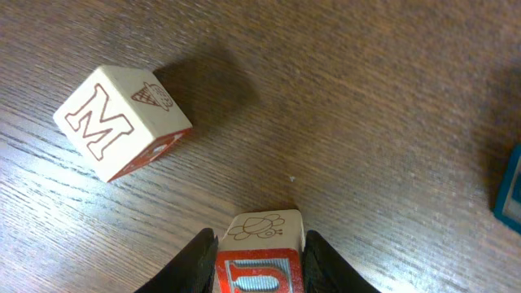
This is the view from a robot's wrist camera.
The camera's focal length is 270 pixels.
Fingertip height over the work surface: 2.5 cm
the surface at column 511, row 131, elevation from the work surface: 0.0 cm
